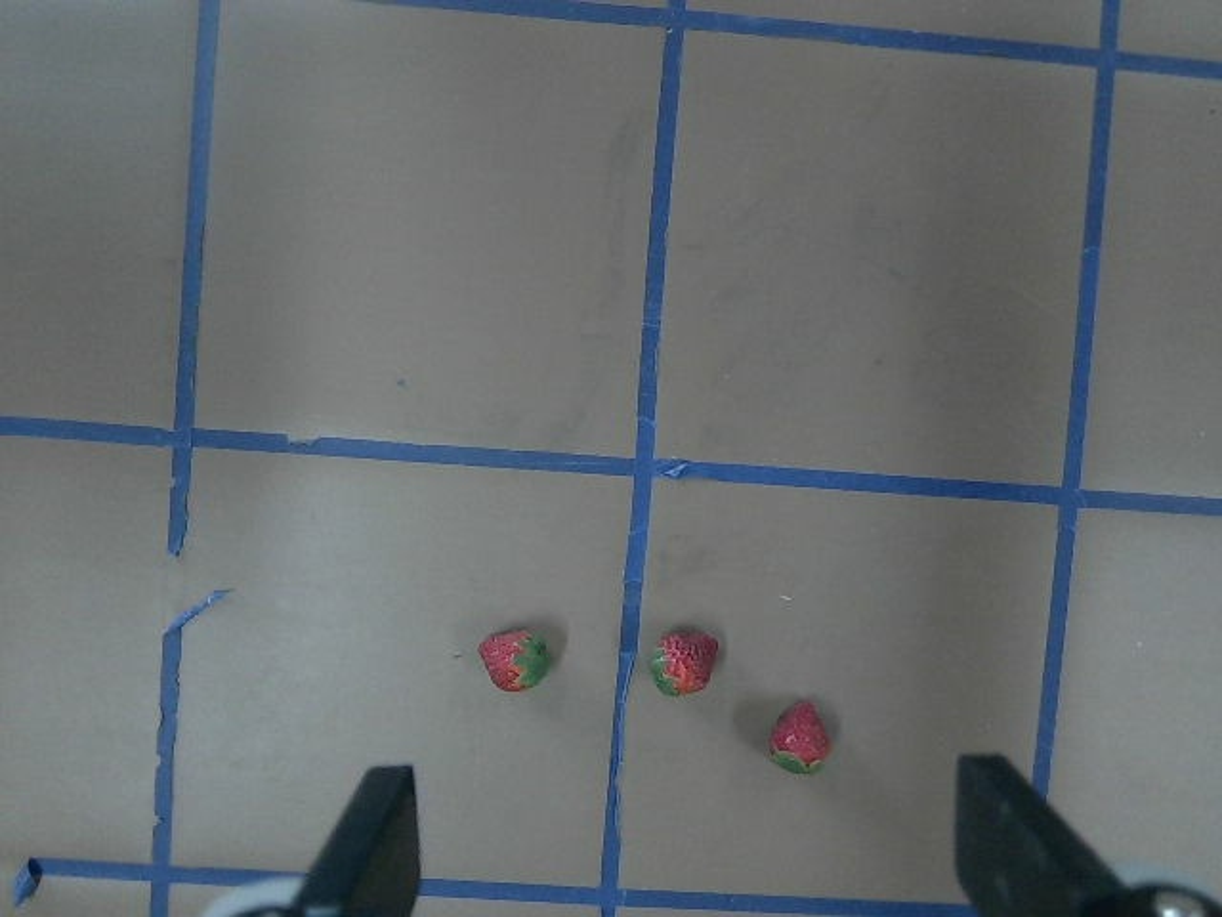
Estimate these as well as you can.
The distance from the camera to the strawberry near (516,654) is 45 cm.
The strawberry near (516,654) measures 3 cm across.
